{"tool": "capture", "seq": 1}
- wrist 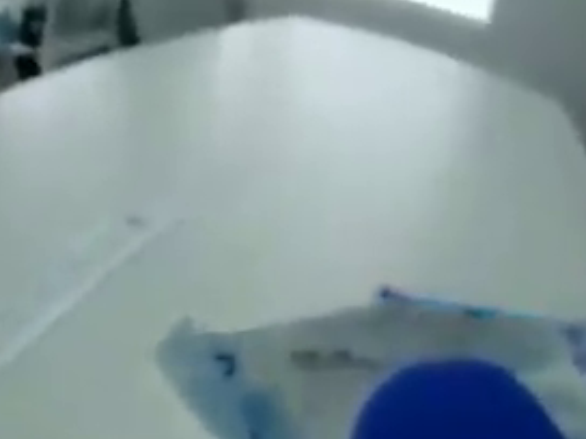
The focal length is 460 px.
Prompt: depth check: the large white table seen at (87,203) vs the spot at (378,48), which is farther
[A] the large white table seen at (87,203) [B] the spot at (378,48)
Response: [B]

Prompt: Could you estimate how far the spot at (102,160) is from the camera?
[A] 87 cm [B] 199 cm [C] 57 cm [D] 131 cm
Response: [C]

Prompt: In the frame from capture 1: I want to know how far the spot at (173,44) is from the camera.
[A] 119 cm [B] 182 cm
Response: [A]

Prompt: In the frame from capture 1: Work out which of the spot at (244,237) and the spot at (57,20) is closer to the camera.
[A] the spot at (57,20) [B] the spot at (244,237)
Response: [B]

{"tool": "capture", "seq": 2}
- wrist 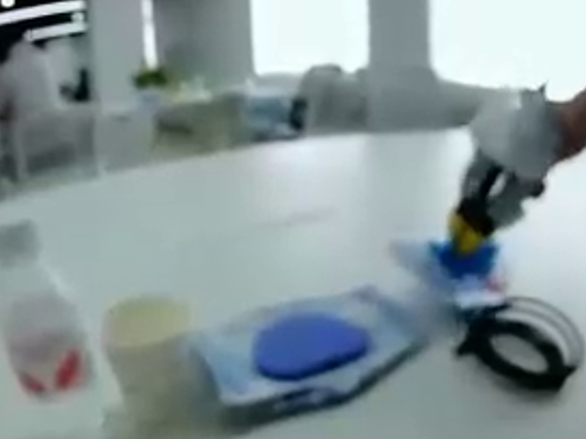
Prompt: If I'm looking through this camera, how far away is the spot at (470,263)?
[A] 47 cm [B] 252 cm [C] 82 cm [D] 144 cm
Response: [A]

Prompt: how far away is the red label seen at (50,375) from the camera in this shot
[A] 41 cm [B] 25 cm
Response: [B]

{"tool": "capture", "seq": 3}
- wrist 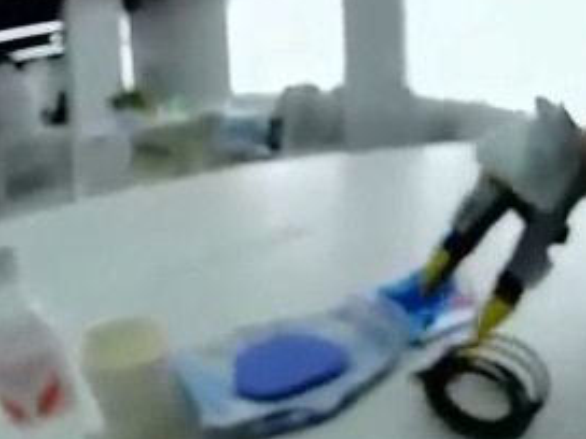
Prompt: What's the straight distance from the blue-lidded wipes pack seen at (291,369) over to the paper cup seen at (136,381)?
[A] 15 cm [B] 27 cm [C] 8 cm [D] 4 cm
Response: [A]

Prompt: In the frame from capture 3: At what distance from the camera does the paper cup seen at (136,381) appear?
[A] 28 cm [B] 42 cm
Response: [A]

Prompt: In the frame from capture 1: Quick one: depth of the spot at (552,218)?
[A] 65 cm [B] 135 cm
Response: [A]

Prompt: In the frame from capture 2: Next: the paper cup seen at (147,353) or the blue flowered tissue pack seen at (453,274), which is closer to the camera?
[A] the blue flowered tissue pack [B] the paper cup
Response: [B]

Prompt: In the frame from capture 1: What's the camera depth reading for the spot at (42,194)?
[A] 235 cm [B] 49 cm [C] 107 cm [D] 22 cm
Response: [B]

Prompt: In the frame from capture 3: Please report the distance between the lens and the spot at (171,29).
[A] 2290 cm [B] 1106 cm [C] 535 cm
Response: [C]

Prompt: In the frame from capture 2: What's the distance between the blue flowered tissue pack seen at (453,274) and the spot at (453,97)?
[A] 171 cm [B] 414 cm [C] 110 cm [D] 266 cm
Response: [D]

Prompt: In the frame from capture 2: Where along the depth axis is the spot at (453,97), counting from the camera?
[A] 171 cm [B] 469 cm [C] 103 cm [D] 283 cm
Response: [D]

